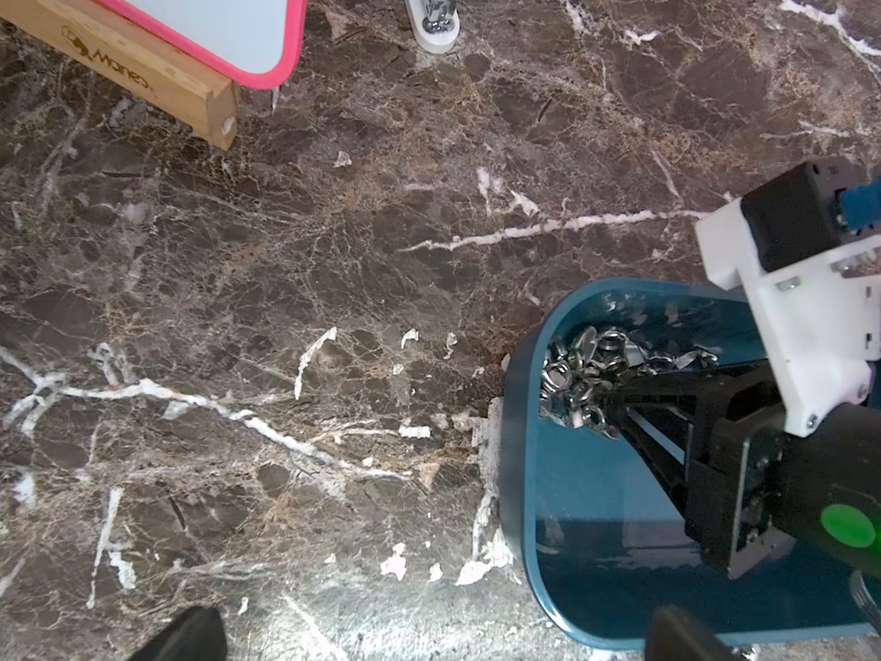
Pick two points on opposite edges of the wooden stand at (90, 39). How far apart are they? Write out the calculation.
Actual span ≈ 2.4 cm
Edges: (78, 61), (109, 10)
Span in pixels = √((109 - 78)² + (61 - 10)²) = 60 px
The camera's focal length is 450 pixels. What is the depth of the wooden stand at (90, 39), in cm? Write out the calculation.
Depth = focal length · actual span / span in pixels = 450 · 2.4 / 60 = 18.0 cm
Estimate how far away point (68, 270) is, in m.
0.225
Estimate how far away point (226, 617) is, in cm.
23.3
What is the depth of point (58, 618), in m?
0.217
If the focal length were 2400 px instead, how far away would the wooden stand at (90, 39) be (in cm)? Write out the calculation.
Depth = focal length · actual span / span in pixels = 2400 · 2.4 / 60 = 96.0 cm
